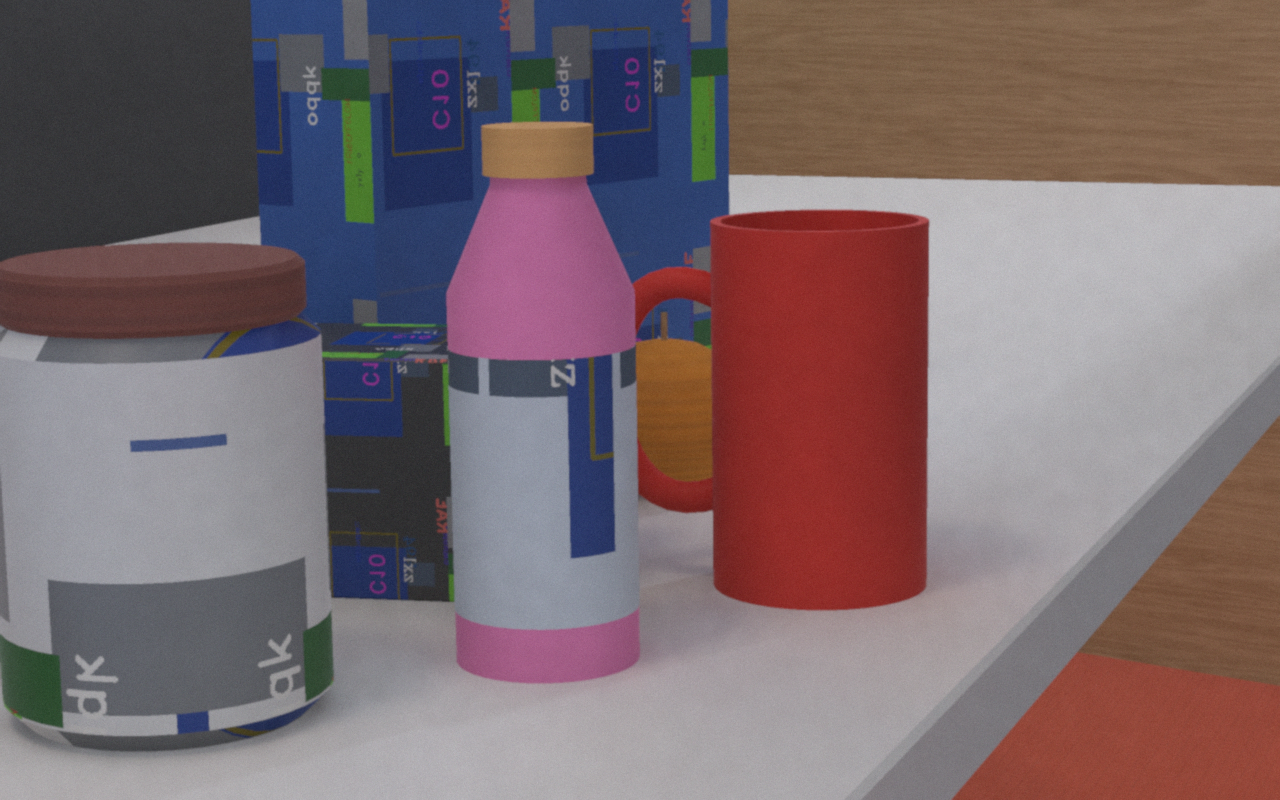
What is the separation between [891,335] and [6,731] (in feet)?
0.902

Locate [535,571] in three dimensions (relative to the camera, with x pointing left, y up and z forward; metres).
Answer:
(0.028, -0.046, 0.650)

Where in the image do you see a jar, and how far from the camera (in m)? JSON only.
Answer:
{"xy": [161, 495], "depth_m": 0.586}

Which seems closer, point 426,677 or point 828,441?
point 426,677

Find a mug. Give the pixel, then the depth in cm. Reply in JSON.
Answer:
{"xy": [811, 406], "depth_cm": 71.5}

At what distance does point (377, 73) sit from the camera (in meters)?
0.805

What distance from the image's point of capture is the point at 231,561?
59.5 cm

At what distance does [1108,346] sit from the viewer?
47.74 inches

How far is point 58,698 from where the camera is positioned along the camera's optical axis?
59.9cm

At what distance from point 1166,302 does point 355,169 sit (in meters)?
0.677

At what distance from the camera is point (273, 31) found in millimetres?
826

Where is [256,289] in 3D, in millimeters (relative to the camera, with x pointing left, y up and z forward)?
(94, 27, 595)

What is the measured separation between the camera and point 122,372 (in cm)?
58.0

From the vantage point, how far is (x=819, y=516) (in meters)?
0.720

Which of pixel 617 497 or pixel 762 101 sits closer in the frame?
pixel 617 497

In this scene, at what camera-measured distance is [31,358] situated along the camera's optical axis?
58.6 centimetres

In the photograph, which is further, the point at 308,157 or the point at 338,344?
the point at 308,157

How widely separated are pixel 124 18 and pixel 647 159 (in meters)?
0.909

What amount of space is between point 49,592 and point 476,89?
1.004 feet
